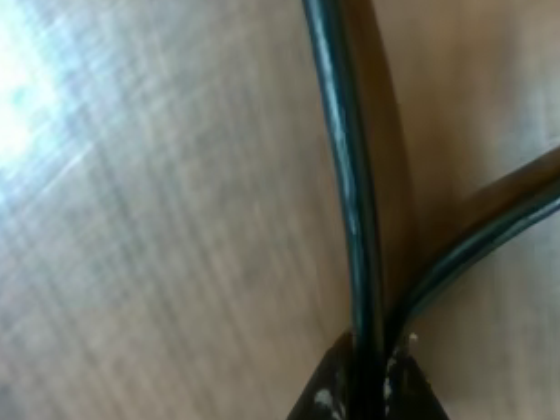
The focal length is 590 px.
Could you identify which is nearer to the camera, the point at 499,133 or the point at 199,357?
the point at 499,133

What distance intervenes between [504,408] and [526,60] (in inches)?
2.35

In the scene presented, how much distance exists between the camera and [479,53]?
7.4 centimetres

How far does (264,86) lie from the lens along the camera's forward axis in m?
0.080

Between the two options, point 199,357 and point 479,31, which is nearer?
point 479,31

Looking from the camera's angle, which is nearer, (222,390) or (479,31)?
(479,31)

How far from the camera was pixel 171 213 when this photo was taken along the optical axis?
0.294 ft

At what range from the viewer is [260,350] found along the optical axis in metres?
0.098

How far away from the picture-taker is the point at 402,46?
75 mm

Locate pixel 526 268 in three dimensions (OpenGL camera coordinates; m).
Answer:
(0.038, -0.009, -0.087)

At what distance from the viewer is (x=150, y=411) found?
0.106 metres

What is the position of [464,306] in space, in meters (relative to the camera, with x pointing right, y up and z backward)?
(0.029, -0.015, -0.091)

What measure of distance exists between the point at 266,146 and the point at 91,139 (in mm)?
24

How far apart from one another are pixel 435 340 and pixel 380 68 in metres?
0.045

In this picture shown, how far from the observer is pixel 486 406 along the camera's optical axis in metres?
0.099

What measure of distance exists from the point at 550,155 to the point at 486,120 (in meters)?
0.011

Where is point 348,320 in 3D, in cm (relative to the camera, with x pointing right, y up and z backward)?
(1.1, -1.7, -9.4)

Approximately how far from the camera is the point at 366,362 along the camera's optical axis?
3.58 inches

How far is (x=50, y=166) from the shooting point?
0.088 meters
